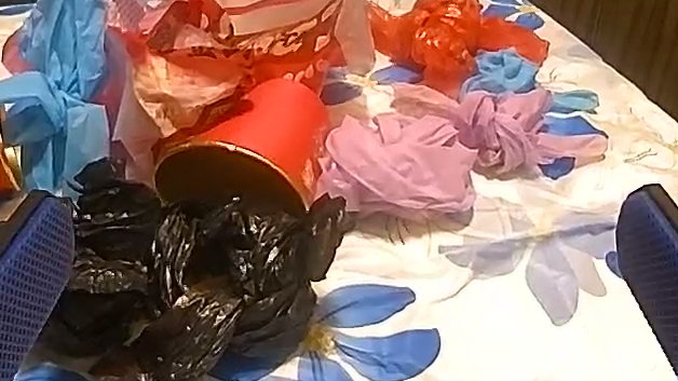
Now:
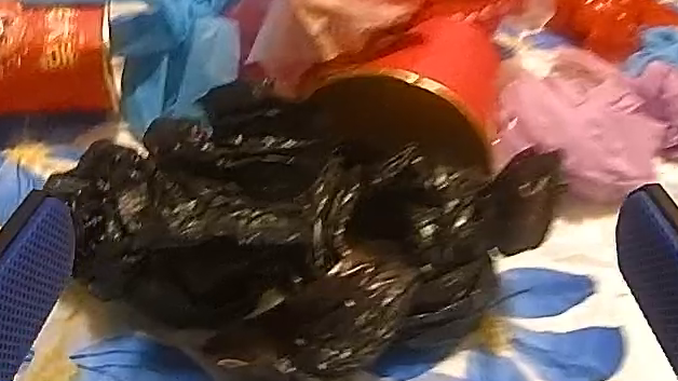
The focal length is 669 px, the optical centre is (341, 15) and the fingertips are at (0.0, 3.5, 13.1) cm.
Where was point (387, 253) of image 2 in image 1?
[217, 286]
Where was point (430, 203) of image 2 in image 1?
[245, 246]
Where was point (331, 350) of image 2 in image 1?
[179, 363]
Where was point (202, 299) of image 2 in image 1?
[83, 333]
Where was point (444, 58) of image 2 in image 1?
[266, 121]
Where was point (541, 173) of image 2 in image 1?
[328, 216]
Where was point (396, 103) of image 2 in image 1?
[220, 167]
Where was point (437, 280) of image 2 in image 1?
[255, 305]
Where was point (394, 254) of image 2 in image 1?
[223, 287]
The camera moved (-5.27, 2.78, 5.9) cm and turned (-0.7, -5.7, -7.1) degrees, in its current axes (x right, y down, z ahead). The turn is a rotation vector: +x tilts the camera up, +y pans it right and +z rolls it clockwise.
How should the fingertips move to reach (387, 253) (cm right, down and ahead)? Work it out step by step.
Same point in image 1: (217, 286)
Lens distortion: too large to triangulate
Depth ≈ 20.0 cm
Right of the camera ≈ 1.4 cm
Down from the camera ≈ 7.4 cm
From the fingertips = (right, down, depth) - fingertips = (1.4, 7.4, 20.0) - (0.0, 3.5, 13.1) = (1.4, 3.9, 6.9) cm
Would closing now pinch that exact spot? no
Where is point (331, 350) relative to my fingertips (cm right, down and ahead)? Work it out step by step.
Same point in image 1: (179, 363)
Lens distortion: too large to triangulate
Depth ≈ 17.3 cm
Right of the camera ≈ -0.3 cm
Down from the camera ≈ 9.5 cm
From the fingertips = (right, down, depth) - fingertips = (-0.3, 9.5, 17.3) - (0.0, 3.5, 13.1) = (-0.3, 6.0, 4.2) cm
Would closing now pinch that exact spot? no
